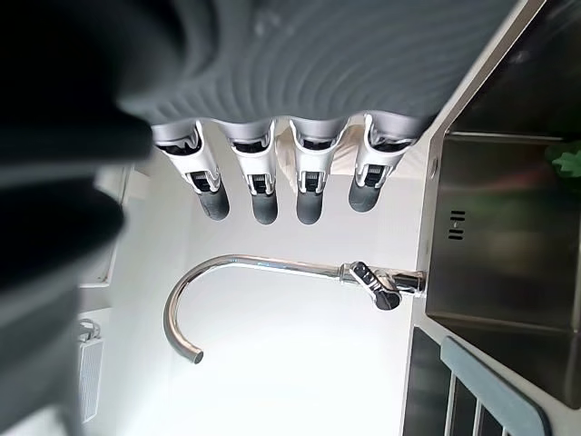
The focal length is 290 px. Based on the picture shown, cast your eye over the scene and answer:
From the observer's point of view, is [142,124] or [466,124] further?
[466,124]

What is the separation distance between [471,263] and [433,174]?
14.8 cm

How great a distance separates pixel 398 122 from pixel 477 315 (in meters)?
0.438

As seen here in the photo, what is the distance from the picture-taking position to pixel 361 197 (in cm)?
16.4

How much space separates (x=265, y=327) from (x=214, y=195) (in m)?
0.968

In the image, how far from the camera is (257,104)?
0.227 feet

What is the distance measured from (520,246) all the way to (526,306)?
0.277ft

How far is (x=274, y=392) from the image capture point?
41.03 inches

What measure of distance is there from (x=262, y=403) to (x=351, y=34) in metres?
1.191

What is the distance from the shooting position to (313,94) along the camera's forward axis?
6.9 centimetres

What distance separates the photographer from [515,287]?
0.409 metres

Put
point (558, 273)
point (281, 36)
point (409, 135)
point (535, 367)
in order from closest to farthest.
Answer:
1. point (281, 36)
2. point (409, 135)
3. point (535, 367)
4. point (558, 273)

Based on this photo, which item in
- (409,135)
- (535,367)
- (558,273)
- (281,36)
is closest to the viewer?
(281,36)

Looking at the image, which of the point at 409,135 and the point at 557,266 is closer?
the point at 409,135

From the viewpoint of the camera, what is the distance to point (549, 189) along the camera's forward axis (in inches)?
15.97

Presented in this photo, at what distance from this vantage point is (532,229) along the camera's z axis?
41.0cm

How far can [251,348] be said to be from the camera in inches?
42.56

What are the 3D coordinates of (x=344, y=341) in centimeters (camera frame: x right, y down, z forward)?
(23.7, 38.5, 100.6)

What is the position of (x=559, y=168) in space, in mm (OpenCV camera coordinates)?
(397, -89, 398)

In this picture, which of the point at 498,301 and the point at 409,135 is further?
the point at 498,301

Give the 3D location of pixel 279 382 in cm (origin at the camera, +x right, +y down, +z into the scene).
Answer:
(0.8, 54.7, 104.3)

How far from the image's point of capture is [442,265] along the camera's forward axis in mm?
430

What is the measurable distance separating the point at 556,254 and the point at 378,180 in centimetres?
43.2
